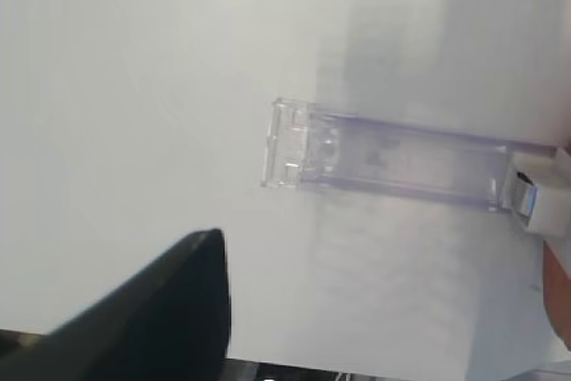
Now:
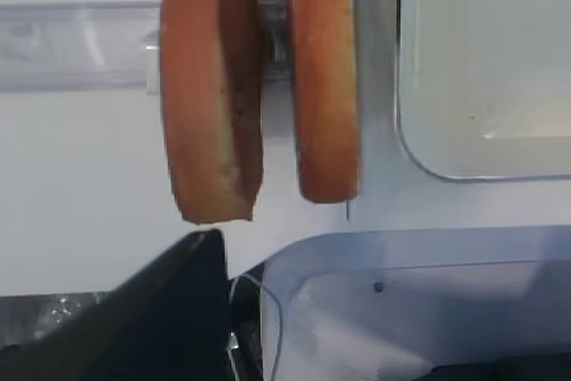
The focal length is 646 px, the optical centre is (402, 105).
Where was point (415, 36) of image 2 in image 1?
out of view
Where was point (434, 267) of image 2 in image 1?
[556, 372]
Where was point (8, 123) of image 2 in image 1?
[348, 218]
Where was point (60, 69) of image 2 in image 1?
[406, 180]
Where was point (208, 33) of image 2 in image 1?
out of view
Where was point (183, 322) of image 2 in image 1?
on the gripper
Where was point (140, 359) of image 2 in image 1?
on the gripper
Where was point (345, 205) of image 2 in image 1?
out of view
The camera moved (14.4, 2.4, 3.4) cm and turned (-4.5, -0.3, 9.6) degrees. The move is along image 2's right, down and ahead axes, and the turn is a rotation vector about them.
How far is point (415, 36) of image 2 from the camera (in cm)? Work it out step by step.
Match in image 1: out of view, so can't triangulate
Depth ~ 27.2 cm
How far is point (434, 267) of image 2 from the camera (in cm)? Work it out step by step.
Match in image 1: (556, 372)
Lens distortion: small
With the camera's turn undone = (556, 372) rotated by (4.5, 0.3, -9.6) degrees = (593, 286)
Disparity in x = 593 - 434 = 159 px
Pixels from centre = 593 - 402 = 191 px
Depth = (focal length * move right - pixels from centre * move ahead) / disparity = (646 * 14.4 - 191 * 3.4) / 159 = (9302.4 - 649.4) / 159 = 8653 / 159 = 54.4 cm
